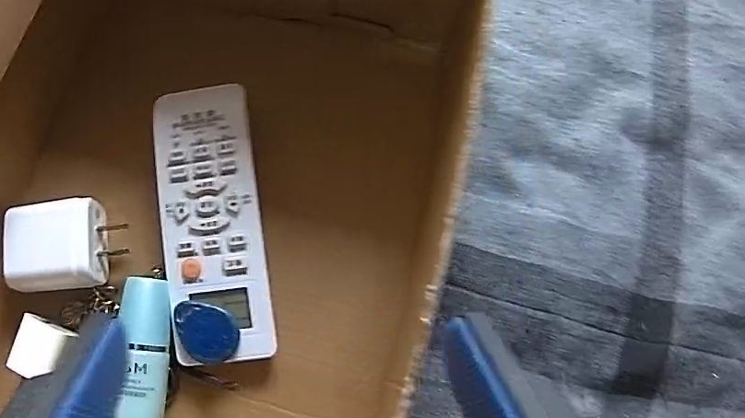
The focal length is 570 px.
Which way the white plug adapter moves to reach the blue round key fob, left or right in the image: right.
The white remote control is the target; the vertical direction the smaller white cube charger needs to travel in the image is up.
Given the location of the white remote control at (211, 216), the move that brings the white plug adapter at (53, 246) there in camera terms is 7.7cm to the right, 1.5cm up and 0.7cm forward.
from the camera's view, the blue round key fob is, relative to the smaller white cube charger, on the right.
